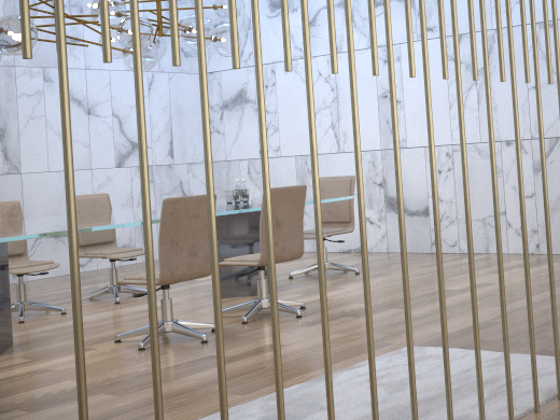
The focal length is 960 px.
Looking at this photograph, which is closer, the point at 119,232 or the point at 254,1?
the point at 254,1

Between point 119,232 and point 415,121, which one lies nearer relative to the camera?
point 415,121

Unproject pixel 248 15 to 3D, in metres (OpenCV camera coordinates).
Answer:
(-0.43, -2.63, 12.79)

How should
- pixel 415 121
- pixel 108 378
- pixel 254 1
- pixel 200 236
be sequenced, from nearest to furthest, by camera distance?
pixel 254 1 → pixel 108 378 → pixel 200 236 → pixel 415 121

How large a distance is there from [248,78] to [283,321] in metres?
6.28

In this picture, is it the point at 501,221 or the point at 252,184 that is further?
the point at 252,184

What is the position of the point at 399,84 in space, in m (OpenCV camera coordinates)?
(1.42, -1.50, 11.28)

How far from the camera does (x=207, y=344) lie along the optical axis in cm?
652

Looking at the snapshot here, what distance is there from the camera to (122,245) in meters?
12.4

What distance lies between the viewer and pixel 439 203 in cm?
1106

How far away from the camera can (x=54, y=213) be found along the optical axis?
11616 millimetres

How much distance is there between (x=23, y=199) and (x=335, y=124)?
12.6 ft

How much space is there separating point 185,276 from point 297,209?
1230mm

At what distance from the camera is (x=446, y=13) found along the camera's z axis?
35.3 ft

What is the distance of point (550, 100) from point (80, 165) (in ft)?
18.7

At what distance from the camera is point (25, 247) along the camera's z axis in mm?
8759

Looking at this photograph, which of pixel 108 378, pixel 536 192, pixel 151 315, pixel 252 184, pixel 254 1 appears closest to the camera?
pixel 151 315

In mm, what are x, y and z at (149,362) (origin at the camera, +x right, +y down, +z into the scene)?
(-804, 935, 6056)

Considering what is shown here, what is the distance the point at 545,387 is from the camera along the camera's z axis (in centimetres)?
460

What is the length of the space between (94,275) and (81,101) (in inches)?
84.9

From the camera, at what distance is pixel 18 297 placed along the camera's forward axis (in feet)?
27.6

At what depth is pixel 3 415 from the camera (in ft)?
16.4

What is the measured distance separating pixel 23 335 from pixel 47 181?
436cm
